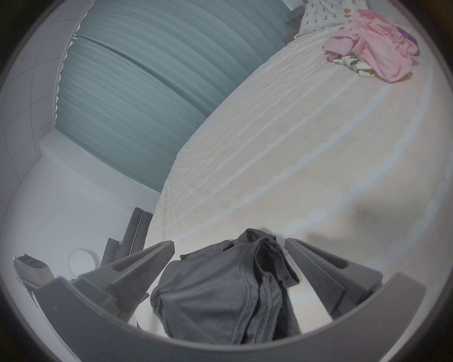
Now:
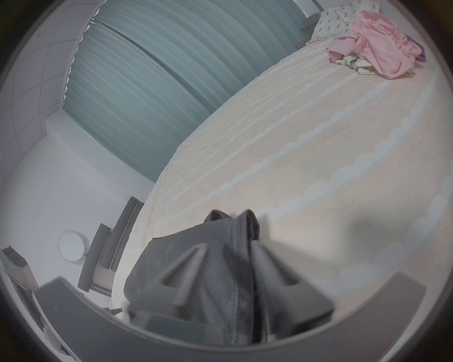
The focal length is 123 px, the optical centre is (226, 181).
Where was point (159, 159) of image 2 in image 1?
[159, 167]
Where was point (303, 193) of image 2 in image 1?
[327, 204]
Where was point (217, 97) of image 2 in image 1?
[212, 100]
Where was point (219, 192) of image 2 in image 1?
[242, 205]
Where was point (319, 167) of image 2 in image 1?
[337, 179]
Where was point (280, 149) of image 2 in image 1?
[298, 161]
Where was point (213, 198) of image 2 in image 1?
[237, 211]
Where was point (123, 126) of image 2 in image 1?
[120, 138]
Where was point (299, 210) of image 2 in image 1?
[325, 219]
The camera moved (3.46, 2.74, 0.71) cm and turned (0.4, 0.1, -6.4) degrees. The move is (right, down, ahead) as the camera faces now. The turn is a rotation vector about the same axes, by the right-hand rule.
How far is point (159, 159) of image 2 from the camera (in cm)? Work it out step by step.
Same point in image 1: (159, 167)
Lens distortion: too large to triangulate
Estimated depth ≈ 183.1 cm
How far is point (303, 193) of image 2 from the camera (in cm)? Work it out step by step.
Same point in image 1: (327, 204)
Lens distortion: too large to triangulate
Estimated depth ≈ 10.4 cm
